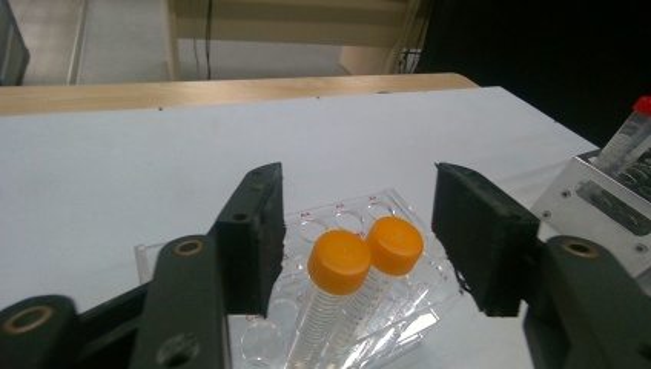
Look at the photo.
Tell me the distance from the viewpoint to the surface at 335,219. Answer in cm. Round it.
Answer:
Approximately 20 cm.
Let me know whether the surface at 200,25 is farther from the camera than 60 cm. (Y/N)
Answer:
Y
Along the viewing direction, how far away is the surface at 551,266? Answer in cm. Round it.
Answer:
It's roughly 6 cm from the lens.
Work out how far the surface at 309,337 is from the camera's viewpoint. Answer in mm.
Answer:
That's 142 mm.
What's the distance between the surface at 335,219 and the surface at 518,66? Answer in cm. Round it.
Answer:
About 121 cm, straight-line.
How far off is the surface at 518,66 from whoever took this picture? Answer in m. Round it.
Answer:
Maybe 1.12 m.
